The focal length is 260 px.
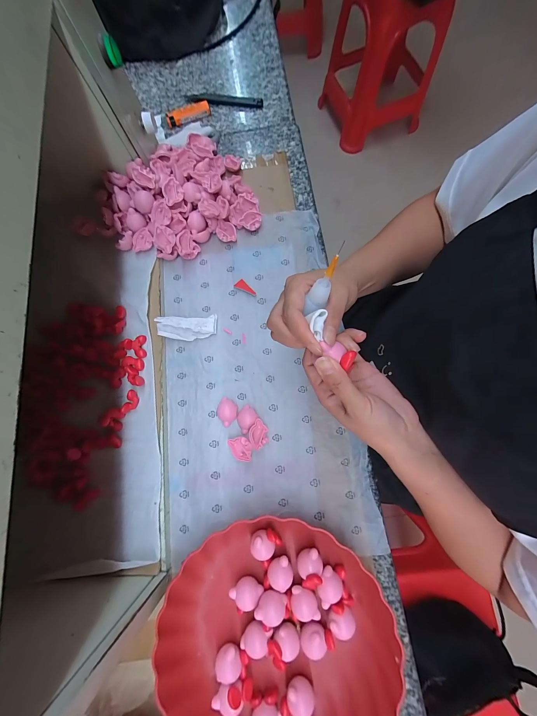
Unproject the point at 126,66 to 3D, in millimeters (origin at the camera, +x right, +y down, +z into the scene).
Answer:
(-285, -586, 531)

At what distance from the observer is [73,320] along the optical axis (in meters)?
0.370

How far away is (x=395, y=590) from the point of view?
0.314 m

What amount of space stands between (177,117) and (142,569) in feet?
2.329

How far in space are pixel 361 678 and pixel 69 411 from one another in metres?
0.462

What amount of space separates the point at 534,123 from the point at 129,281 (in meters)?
0.458

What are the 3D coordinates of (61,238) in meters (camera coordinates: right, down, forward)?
(-0.310, -0.179, 0.396)

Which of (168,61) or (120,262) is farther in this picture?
(168,61)

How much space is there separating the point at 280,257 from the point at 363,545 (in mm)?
397

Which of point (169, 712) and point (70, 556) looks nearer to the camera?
point (169, 712)

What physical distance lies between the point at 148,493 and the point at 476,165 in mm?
515

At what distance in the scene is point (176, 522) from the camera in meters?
0.333

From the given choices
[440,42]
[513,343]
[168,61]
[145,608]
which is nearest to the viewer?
[513,343]

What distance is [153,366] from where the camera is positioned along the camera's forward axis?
1.200ft

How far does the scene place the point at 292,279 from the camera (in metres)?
0.237

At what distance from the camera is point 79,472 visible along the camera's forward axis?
13.20 inches

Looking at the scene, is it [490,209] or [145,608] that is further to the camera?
[145,608]

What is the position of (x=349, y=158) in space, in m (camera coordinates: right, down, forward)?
(0.452, -1.121, 1.483)

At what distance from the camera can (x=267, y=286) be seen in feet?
1.285

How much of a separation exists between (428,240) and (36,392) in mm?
523

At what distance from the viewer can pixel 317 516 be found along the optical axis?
0.321 m

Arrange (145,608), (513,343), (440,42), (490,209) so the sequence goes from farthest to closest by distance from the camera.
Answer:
(440,42) > (145,608) > (490,209) > (513,343)

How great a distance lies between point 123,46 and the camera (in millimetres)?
504
